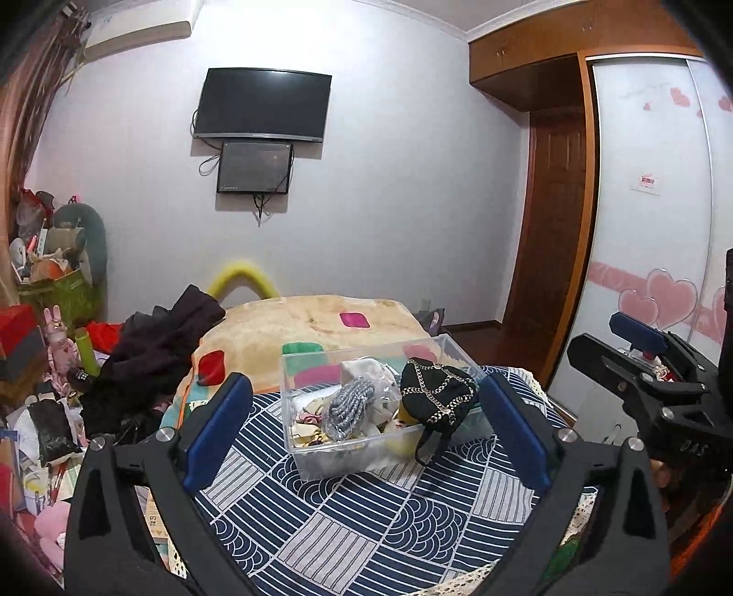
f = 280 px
Please tell me the depth of point (x=402, y=157) as seen from the camera. (in metres) Round it. Answer: 1.6 meters.
Give me the range from the camera to point (x=544, y=318). (in metres) Round it. Answer: 1.9 meters.
I need the actual distance from point (x=466, y=507) to point (x=184, y=257), not the on-screen one. (in metres) Round it. Answer: 1.7 meters.
